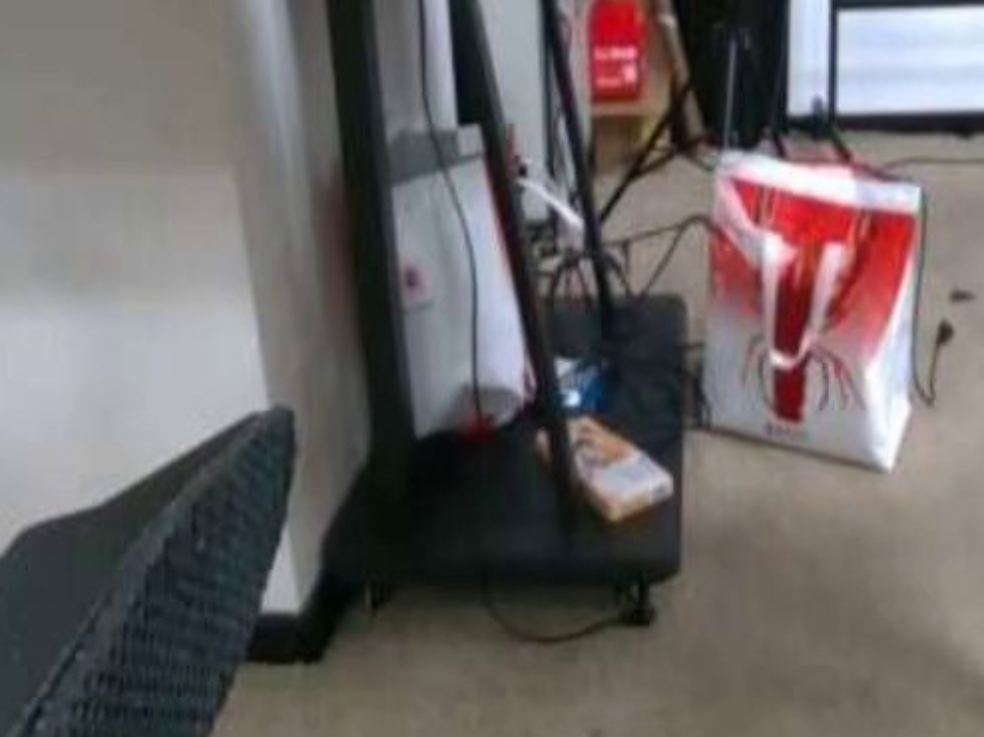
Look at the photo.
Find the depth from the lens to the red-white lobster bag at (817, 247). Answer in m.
The camera is 1.278 m from the red-white lobster bag at (817, 247).
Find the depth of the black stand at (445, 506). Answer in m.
The camera is 1.149 m from the black stand at (445, 506).
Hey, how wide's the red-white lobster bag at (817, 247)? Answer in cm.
Around 27.4 cm across.
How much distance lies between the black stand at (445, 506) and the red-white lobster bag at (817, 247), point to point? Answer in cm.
About 54.6 cm, straight-line.
